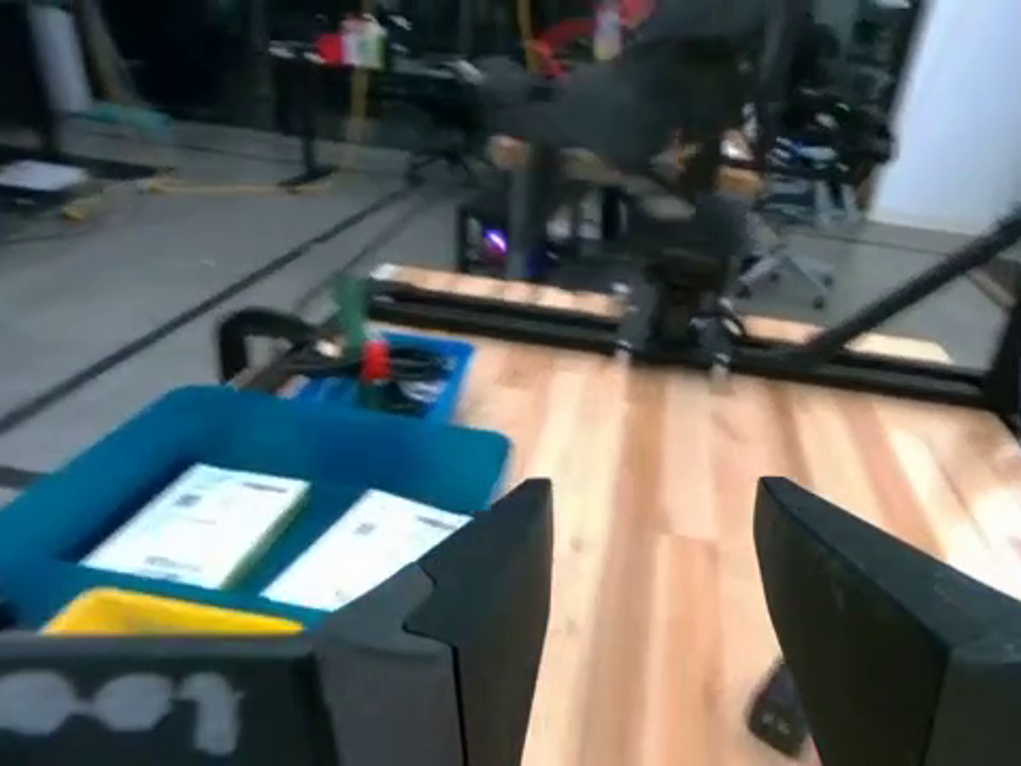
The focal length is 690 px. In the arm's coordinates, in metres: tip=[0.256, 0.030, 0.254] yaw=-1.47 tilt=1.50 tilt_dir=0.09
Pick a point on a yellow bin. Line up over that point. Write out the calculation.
Yellow bin: pixel (109, 613)
Going straight down, the gripper lands: below the image
Error right in the image: about -0.234 m
Error up in the image: about 0.172 m
Image right, in the arm's axes = (cos(yaw), sin(yaw)) = (cos(-1.47), sin(-1.47)) = (0.101, -0.995)
Image up, in the arm's axes = (-sin(yaw), cos(yaw)) = (0.995, 0.101)
Move = error right * image right + error up * image up = -0.234 * (0.101, -0.995) + 0.172 * (0.995, 0.101) = (0.148, 0.250) m
New position = tip + move = (0.256, 0.030) + (0.148, 0.250) = (0.404, 0.280) m
Length of the move = sqrt(0.148^2 + 0.250^2) = 0.291 m
Lined up already (within 0.02 m)? 0.291 >= 0.02, so no
